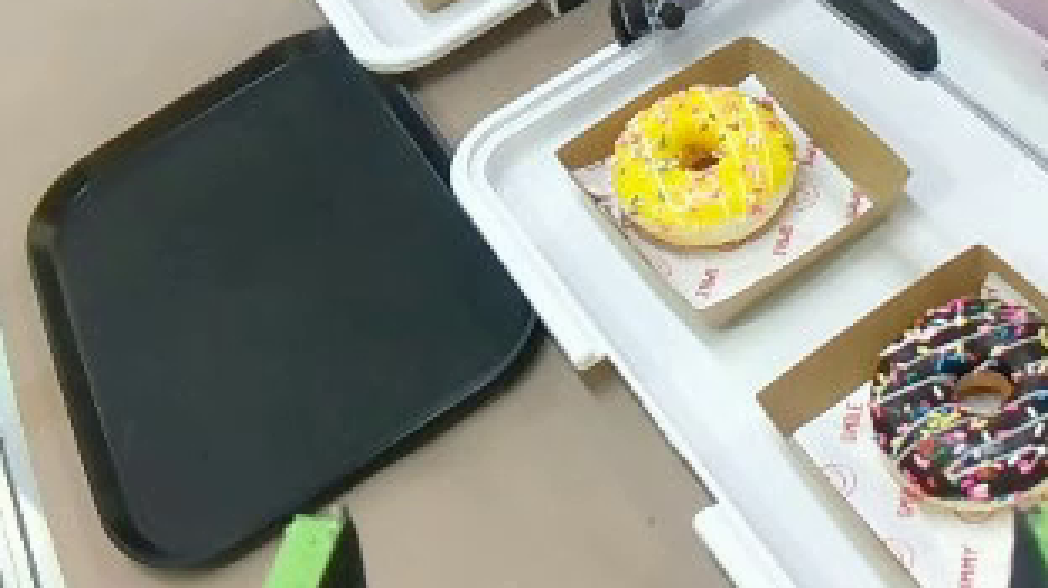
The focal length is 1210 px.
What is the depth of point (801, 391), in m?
0.52
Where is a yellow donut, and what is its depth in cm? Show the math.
Pixel: (700, 173)
Opposite edges: (613, 168), (794, 168)
Span in the image = 794 - 613 = 181 px
Actual span ≈ 9.2 cm
Distance = focal length * actual span / span in the image = 1210 * 9.2 / 181 = 61.5 cm
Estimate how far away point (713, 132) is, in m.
0.62
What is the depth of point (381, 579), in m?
0.53
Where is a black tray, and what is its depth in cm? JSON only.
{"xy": [277, 297], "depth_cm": 66.2}
